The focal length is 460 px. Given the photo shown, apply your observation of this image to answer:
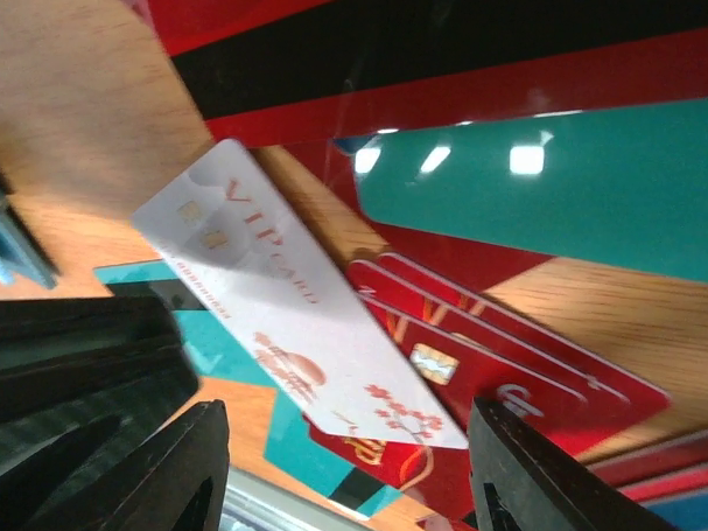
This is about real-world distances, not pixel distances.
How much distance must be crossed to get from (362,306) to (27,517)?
73mm

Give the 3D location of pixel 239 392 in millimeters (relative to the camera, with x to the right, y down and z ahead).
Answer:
(-42, 46, 166)

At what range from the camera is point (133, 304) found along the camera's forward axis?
92mm

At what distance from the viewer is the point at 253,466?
22.9 centimetres

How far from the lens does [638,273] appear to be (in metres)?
0.06

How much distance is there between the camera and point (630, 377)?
74mm

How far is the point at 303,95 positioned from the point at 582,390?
0.07 meters

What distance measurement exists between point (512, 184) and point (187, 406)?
167 millimetres

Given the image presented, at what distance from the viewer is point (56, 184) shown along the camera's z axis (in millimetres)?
125

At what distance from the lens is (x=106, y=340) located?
9.1cm

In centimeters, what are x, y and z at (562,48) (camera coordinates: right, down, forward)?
(2.1, -2.2, 4.6)

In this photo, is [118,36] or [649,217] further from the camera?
[118,36]

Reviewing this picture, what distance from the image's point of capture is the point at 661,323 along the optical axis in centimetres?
6.5

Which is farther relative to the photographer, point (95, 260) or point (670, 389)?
point (95, 260)

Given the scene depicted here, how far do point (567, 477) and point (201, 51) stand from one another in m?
0.08

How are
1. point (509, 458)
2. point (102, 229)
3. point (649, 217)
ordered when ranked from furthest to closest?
1. point (102, 229)
2. point (509, 458)
3. point (649, 217)

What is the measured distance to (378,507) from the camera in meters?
0.18

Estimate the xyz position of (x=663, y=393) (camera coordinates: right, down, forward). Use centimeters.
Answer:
(4.9, 2.0, 7.3)

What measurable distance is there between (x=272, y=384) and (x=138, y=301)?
2.49 inches

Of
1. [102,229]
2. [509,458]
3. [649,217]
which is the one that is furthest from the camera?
[102,229]

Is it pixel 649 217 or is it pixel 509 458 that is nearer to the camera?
pixel 649 217

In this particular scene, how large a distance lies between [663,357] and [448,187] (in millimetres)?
41

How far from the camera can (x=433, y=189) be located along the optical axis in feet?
0.22
